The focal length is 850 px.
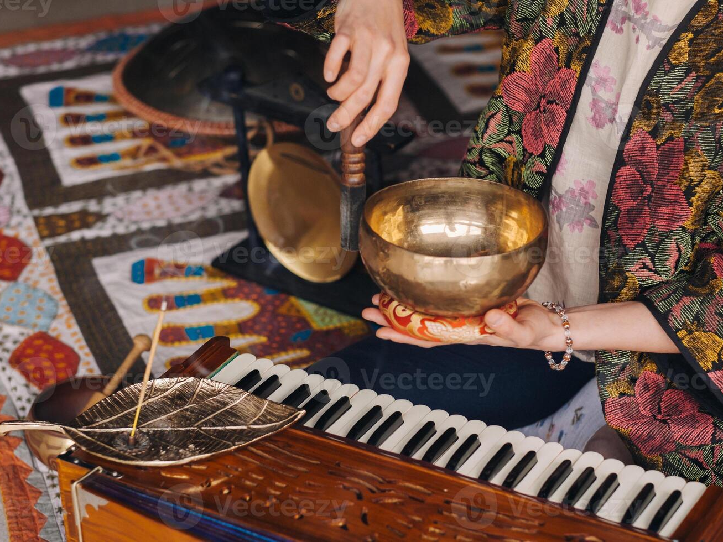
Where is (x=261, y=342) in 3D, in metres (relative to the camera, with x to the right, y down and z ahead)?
(-0.27, 0.19, 2.29)

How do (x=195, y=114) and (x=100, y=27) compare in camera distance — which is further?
(x=100, y=27)

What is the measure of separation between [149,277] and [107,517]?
5.10 ft

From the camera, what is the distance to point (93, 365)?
2183 mm

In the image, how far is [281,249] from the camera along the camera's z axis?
2499 millimetres

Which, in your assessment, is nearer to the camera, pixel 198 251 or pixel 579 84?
pixel 579 84

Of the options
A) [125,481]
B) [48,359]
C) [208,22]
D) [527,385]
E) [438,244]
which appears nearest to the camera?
[125,481]

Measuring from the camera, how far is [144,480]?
104 cm

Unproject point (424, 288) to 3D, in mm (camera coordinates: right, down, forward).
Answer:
(75, 21, 1021)

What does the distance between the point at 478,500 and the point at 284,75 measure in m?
1.62

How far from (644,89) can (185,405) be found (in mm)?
779

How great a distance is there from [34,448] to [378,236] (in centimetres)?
106

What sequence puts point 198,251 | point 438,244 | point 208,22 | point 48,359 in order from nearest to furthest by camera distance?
point 438,244, point 48,359, point 198,251, point 208,22

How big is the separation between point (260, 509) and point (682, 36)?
2.74ft

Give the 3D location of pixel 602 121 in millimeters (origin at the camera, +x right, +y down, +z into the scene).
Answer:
(366, -228, 1300)

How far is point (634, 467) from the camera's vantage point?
1099mm

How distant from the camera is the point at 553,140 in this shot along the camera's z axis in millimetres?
1364

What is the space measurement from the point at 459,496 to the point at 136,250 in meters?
1.86

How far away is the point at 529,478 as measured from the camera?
1084 millimetres

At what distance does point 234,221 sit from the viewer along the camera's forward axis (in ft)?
9.27

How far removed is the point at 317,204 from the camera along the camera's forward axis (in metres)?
2.46

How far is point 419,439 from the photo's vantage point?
1.14 metres

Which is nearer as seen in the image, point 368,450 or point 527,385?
point 368,450
